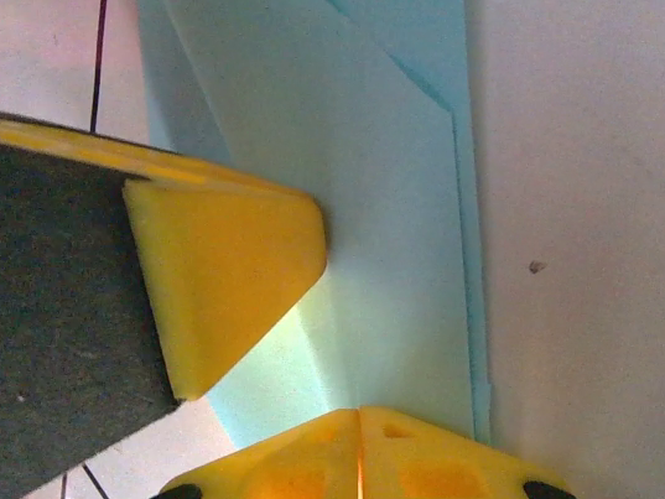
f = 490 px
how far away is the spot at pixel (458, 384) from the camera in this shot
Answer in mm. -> About 84 millimeters from the camera.
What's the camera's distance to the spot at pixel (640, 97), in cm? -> It's roughly 6.1 centimeters from the lens.
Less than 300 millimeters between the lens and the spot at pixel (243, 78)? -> yes
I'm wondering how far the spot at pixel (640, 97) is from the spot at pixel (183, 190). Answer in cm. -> approx 6.2 centimeters
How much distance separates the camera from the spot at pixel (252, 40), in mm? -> That's 107 millimeters.
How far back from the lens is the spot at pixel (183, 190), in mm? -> Around 68 millimeters.
